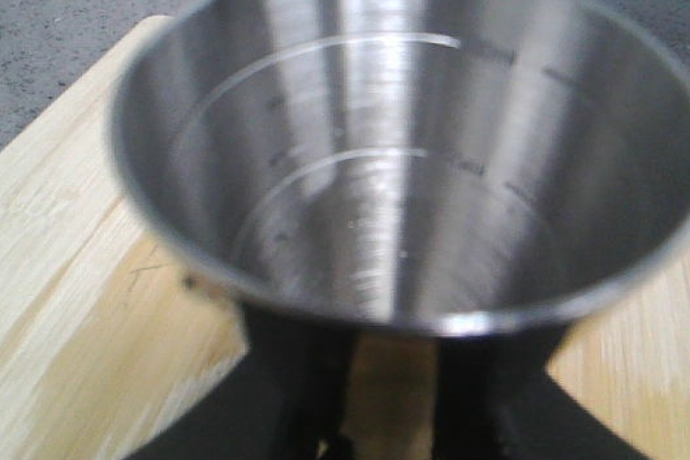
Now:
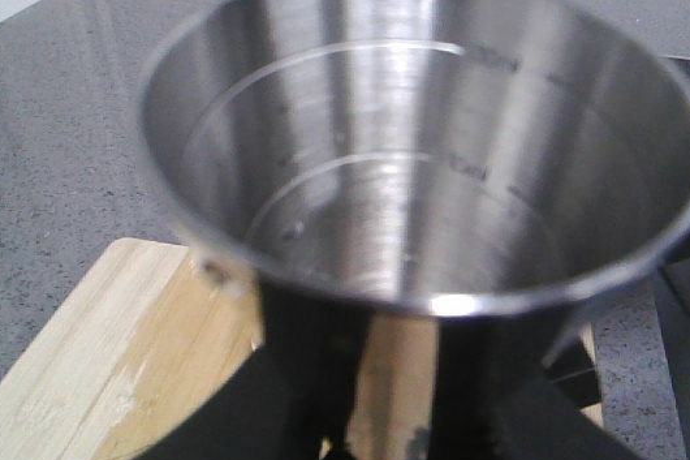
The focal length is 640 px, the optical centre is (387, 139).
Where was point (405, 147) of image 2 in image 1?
moved
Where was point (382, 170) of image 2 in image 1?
moved
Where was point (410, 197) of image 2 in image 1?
moved
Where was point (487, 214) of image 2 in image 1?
moved
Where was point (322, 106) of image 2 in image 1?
moved
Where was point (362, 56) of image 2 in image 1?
moved
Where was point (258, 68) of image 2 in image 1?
moved
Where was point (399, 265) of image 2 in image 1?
moved
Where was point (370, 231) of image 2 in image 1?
moved
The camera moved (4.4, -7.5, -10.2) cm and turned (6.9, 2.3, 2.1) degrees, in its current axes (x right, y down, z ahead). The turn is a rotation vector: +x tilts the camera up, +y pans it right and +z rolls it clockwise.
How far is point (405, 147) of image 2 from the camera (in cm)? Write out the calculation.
In image 1: it moved, so can't triangulate
Depth ≈ 12.0 cm
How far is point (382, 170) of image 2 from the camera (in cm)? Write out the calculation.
In image 1: it moved, so can't triangulate
Depth ≈ 12.1 cm
